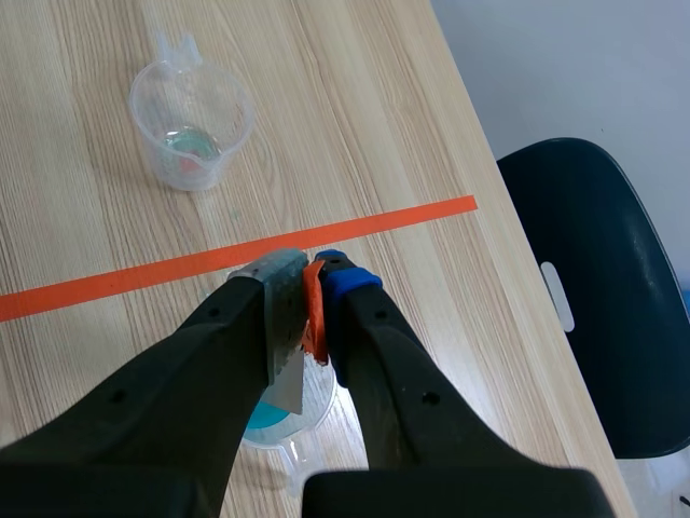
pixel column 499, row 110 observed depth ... 44.1 in
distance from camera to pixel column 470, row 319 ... 19.8 in
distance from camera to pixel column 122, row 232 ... 14.7 in
